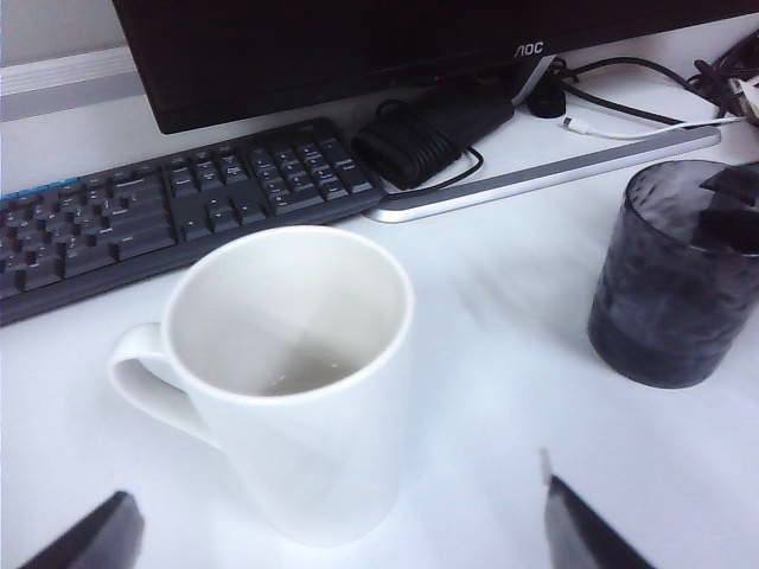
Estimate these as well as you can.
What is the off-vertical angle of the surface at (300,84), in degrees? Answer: 8
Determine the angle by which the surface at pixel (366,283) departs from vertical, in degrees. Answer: 9
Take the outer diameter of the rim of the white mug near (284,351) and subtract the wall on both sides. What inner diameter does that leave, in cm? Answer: 7.8
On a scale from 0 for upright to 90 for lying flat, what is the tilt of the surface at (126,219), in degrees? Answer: 88
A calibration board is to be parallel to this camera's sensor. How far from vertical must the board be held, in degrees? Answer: 44
